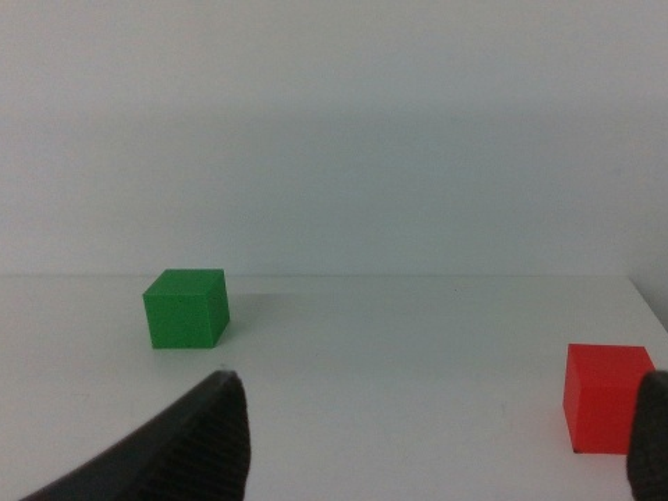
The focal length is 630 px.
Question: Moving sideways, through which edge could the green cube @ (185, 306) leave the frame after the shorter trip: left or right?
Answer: Left

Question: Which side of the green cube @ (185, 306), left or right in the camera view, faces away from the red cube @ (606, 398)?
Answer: Left

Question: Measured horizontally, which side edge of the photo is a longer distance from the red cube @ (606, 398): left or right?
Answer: Left

